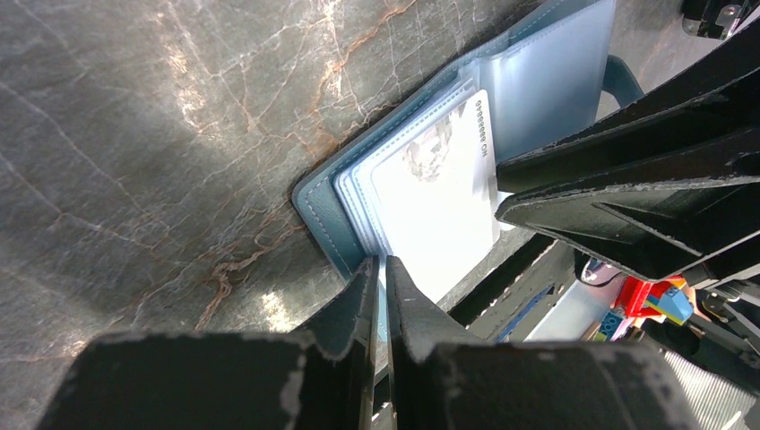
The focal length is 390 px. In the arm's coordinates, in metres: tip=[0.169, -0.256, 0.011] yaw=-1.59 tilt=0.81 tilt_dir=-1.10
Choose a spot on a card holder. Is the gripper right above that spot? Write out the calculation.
Card holder: pixel (537, 67)
Spot straight below the gripper: (369, 256)
Offset right in the picture ~ 0.075 m
Offset up in the picture ~ 0.065 m
Picture right, in the arm's axes = (cos(yaw), sin(yaw)) = (cos(-1.59), sin(-1.59)) = (-0.019, -1.000)
Picture up, in the arm's axes = (-sin(yaw), cos(yaw)) = (1.000, -0.019)
Move = offset right * picture right + offset up * picture up = 0.075 * (-0.019, -1.000) + 0.065 * (1.000, -0.019) = (0.064, -0.076) m
Target = tip + move = (0.169, -0.256) + (0.064, -0.076) = (0.233, -0.332) m
Length of the move = sqrt(0.064**2 + (-0.076)**2) = 0.099 m
Lined up (within 0.02 m)? 0.099 >= 0.02, so no
